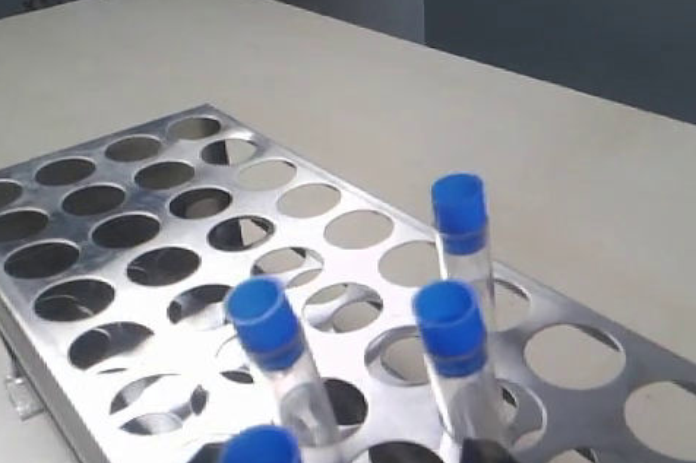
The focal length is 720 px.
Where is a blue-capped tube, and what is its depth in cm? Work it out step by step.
Location: (459, 206)
Edge pixels: (440, 257), (489, 251)
Span in the image = √((489 − 440)² + (257 − 251)²) = 49 px
Physical span ≈ 1.1 cm
Distance from the camera = focal length × physical span ÷ span in the image = 720 × 1.1 ÷ 49 = 16.2 cm
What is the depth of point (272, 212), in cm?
22.9
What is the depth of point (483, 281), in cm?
16.5
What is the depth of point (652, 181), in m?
0.39
